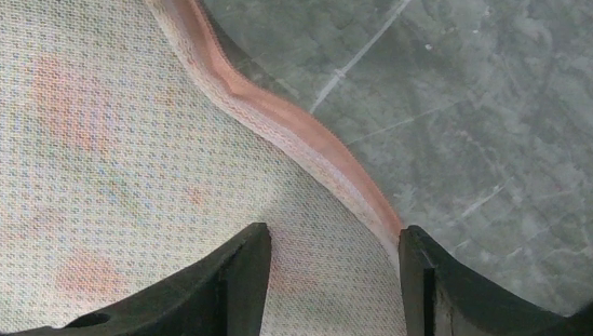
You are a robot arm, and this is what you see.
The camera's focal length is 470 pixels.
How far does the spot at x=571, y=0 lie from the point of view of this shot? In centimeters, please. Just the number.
13.8
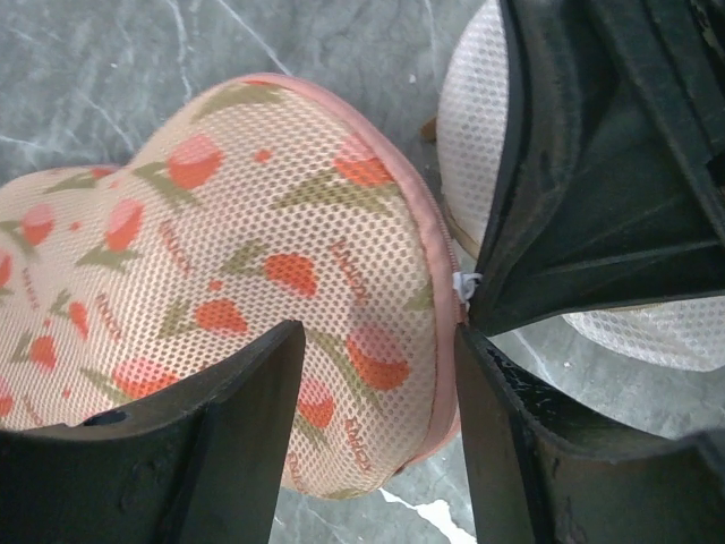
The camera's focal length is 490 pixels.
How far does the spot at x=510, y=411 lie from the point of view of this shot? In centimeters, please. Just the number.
7.9
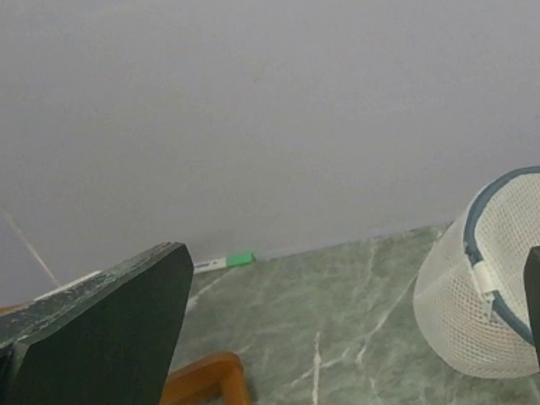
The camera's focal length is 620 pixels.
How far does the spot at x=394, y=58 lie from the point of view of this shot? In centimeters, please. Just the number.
55.9
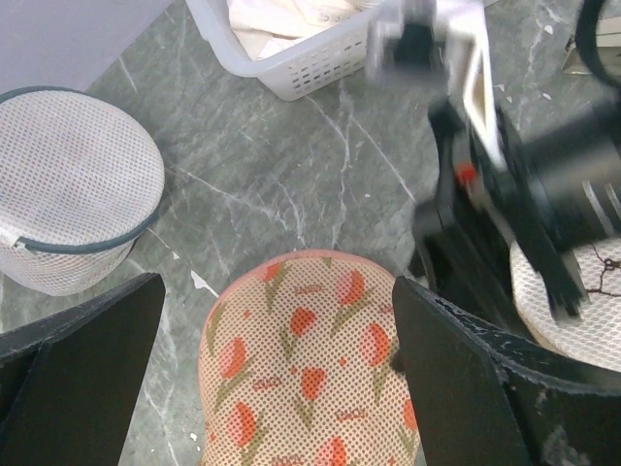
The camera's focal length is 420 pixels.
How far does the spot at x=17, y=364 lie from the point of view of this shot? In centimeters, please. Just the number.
7.0
